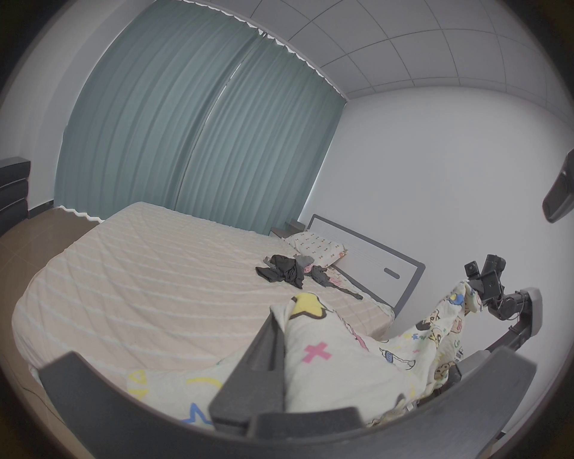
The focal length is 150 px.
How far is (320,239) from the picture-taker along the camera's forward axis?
1776 mm

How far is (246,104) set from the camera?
146.1cm

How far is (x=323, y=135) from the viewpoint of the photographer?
2.099 m

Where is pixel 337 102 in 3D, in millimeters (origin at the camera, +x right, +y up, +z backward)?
(823, 2047, -1997)

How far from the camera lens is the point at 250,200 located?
191.4cm

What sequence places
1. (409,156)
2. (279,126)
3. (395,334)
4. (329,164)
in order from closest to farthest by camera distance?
1. (395,334)
2. (409,156)
3. (279,126)
4. (329,164)

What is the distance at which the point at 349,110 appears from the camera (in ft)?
6.580

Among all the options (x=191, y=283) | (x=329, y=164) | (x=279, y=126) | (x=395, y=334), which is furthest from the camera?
(x=329, y=164)

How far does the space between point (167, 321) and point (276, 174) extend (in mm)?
1920

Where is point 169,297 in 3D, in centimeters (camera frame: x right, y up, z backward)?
(-41.3, -24.1, -44.0)

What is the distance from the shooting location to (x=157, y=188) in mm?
1312

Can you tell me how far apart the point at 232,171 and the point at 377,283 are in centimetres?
190.0

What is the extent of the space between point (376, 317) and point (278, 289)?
0.709 meters

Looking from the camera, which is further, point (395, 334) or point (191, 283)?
point (395, 334)

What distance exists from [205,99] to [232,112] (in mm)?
329

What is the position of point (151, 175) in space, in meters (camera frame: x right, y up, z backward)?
(-1.393, 0.552, -1.242)

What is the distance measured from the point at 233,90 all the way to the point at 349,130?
5.370ft

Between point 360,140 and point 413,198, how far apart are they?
110.2 cm

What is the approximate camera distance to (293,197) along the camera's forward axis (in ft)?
7.311

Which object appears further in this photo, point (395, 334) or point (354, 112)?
point (354, 112)

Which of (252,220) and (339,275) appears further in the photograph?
(252,220)

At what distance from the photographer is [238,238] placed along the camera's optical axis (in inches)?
52.75

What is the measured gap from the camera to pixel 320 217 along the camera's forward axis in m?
1.999
